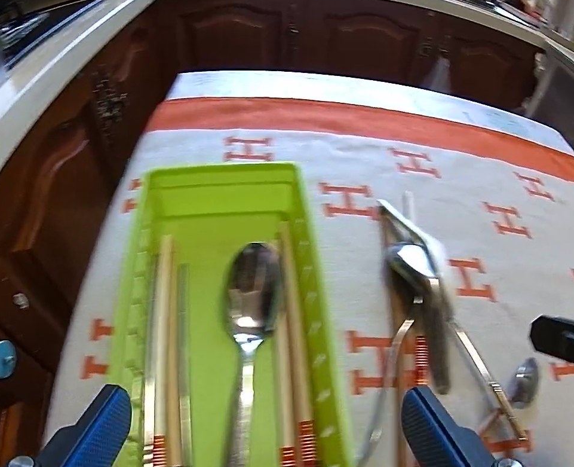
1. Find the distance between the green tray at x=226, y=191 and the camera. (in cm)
~28.8 centimeters
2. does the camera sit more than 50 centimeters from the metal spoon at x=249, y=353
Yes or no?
no
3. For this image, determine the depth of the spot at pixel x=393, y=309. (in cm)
~25.3 centimeters
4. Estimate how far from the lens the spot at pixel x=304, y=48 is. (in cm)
~88.4 centimeters
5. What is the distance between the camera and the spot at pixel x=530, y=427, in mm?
~195 millimeters
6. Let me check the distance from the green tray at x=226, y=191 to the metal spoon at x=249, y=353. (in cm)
~13.1 centimeters
